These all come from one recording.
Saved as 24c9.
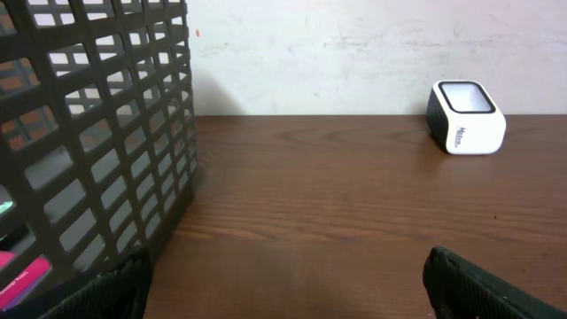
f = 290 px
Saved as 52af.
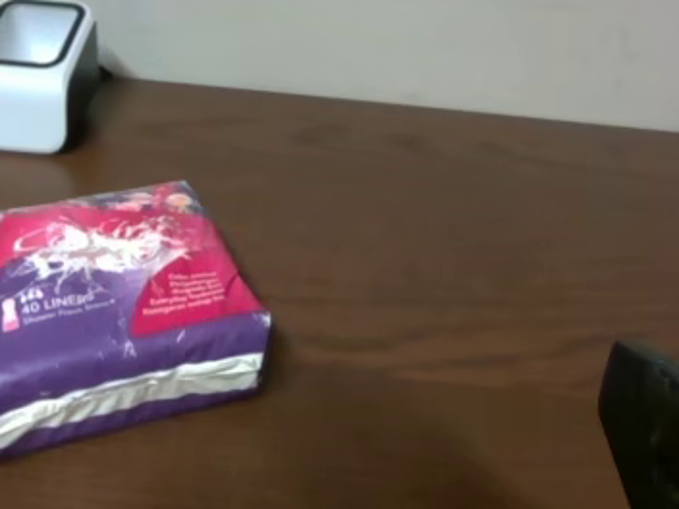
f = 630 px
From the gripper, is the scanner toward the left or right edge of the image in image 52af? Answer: left
